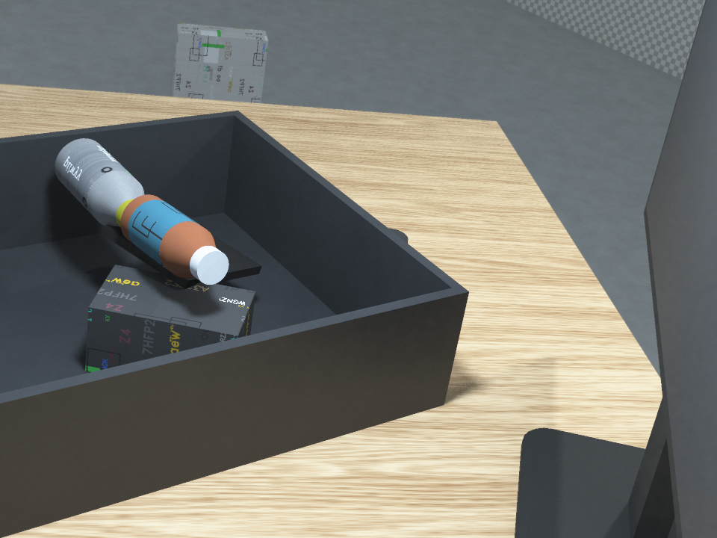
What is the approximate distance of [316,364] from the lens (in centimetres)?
99.8

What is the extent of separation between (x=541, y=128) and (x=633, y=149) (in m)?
0.30

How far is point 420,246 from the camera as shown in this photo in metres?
1.38

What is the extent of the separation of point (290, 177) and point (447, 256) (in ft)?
0.73

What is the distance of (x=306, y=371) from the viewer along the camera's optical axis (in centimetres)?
99.6

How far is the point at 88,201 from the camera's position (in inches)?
44.90

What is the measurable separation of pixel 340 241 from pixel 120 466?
1.174 feet

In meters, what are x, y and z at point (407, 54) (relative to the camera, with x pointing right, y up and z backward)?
(0.179, 0.785, -4.539)

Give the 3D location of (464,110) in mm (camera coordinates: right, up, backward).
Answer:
(352, 528, -4133)

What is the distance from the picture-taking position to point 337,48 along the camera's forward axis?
447.6 cm

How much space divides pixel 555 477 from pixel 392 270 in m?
0.24

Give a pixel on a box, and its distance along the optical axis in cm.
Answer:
(160, 317), 105.0 cm

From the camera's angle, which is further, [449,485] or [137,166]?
[137,166]

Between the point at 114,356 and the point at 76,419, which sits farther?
the point at 114,356

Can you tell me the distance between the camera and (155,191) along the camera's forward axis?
51.68 inches

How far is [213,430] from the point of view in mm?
967

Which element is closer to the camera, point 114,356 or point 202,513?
point 202,513

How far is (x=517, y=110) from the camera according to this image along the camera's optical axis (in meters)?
4.21
